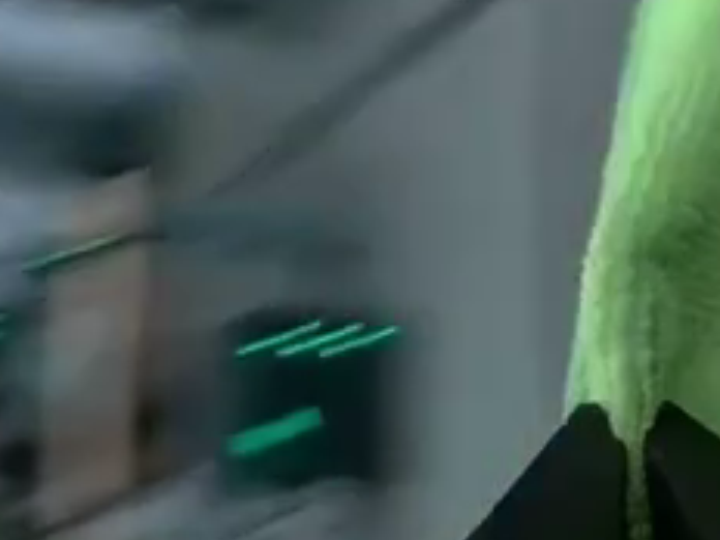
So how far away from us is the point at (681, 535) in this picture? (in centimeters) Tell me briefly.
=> I'd estimate 8cm.
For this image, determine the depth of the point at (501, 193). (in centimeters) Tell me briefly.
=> That's 252cm.
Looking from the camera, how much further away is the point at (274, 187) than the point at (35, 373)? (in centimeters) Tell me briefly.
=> by 74cm
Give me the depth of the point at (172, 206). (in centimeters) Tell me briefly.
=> It's roughly 335cm from the lens.
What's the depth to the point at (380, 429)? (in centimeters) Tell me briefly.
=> Somewhere near 294cm.
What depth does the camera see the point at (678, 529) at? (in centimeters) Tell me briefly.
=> I'd say 8cm.
